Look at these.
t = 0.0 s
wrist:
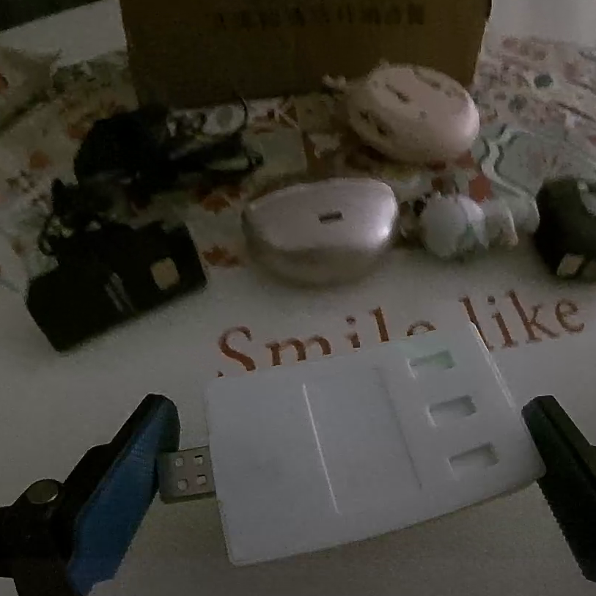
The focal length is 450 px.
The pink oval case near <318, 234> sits 16 cm from the camera.
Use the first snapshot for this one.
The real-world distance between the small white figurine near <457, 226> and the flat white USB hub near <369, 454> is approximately 10 cm.
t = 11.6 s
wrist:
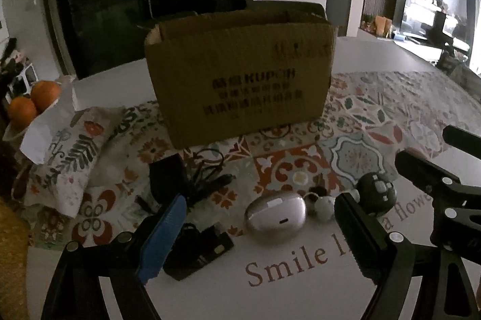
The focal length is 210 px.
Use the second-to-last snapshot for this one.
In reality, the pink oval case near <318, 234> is 4 cm wide.
